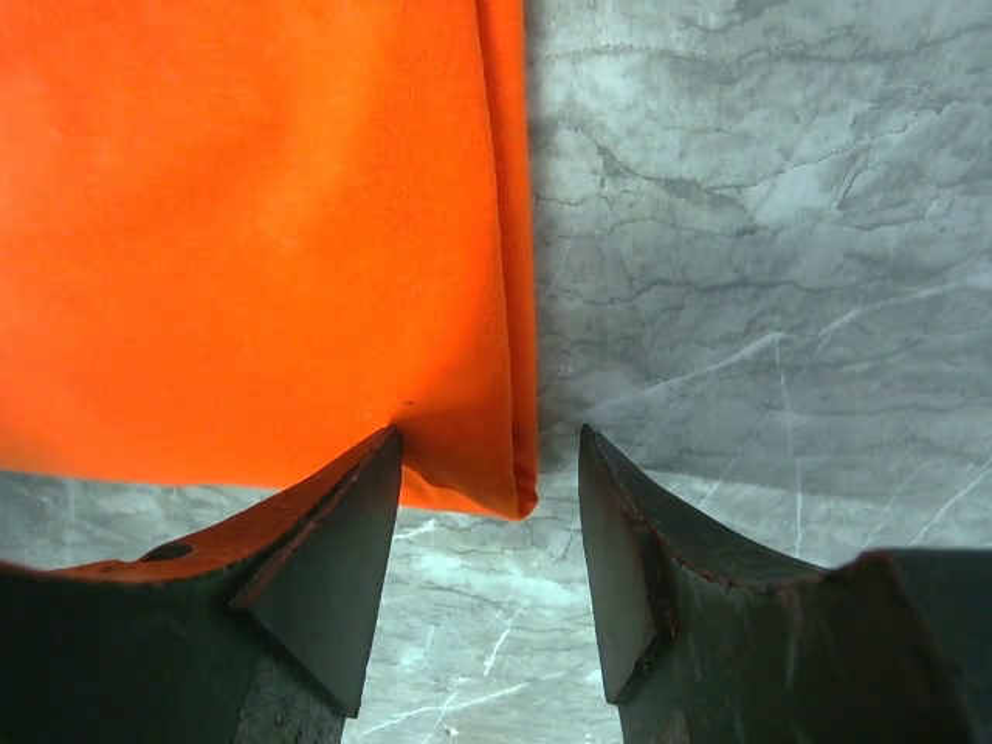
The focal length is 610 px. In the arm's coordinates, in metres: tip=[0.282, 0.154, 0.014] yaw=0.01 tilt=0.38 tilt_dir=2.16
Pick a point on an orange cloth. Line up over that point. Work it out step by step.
Orange cloth: at (267, 197)
Going straight down, the gripper lands at: (486, 443)
Error right in the image ~ -0.046 m
Error up in the image ~ 0.057 m
Image right, in the arm's axes = (cos(yaw), sin(yaw)) = (cos(0.01), sin(0.01)) = (1.000, 0.010)
Image up, in the arm's axes = (-sin(yaw), cos(yaw)) = (-0.010, 1.000)
Move = error right * image right + error up * image up = -0.046 * (1.000, 0.010) + 0.057 * (-0.010, 1.000) = (-0.047, 0.057) m
New position = tip + move = (0.282, 0.154) + (-0.047, 0.057) = (0.235, 0.211) m
Distance to move = sqrt((-0.047)**2 + 0.057**2) = 0.074 m
Lined up before the move (within 0.02 m)? 0.074 >= 0.02, so no
